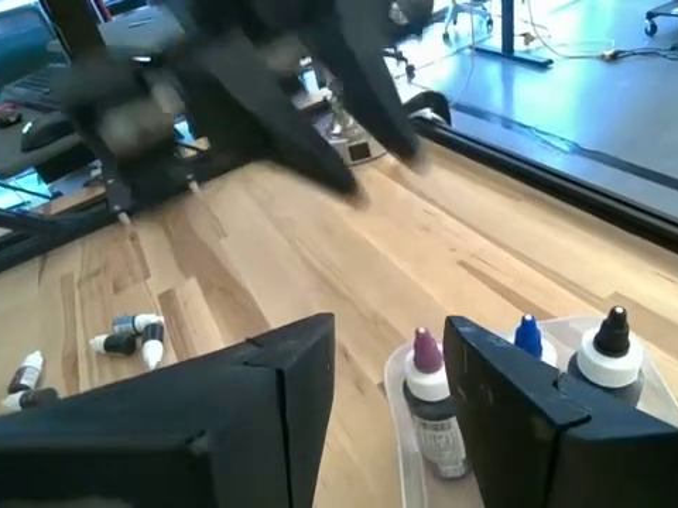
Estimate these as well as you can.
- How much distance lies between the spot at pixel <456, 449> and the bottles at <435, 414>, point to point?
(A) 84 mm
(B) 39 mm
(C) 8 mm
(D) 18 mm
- B
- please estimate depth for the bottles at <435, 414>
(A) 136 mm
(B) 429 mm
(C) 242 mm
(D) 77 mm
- C
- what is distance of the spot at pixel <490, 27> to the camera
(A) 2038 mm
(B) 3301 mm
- B
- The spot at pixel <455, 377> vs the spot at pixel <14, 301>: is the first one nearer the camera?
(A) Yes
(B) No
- A
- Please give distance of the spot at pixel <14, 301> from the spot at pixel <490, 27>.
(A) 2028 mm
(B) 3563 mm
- B
